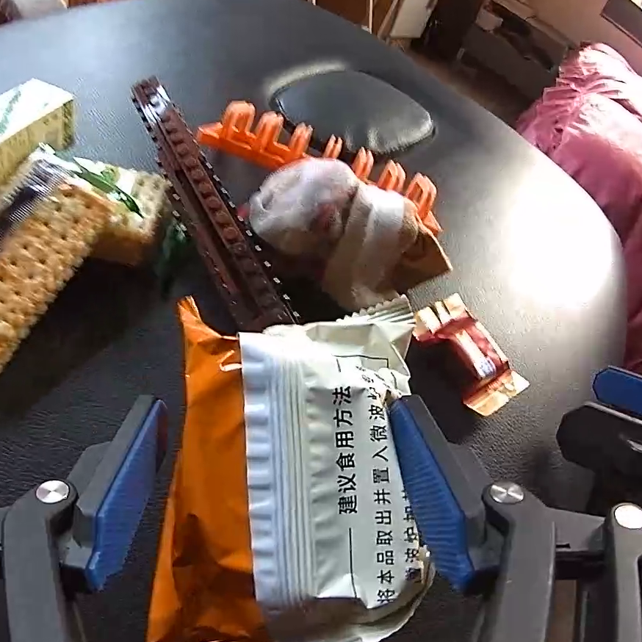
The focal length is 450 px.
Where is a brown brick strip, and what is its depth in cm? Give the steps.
Pixel: (212, 211)
Endpoints: (181, 222), (228, 195)
Span in the image = √((228 - 181)² + (222 - 195)²) = 54 px
Actual span ≈ 2.2 cm
Depth = focal length · actual span / span in the image = 450 · 2.2 / 54 = 18.3 cm
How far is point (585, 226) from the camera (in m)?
0.34
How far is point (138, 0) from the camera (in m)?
0.39
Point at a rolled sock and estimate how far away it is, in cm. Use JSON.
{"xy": [337, 225], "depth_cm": 18.3}
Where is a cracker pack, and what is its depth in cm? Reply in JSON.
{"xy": [6, 291], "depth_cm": 14.4}
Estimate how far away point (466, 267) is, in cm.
25.5
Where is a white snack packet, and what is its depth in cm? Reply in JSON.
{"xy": [337, 475], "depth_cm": 9.2}
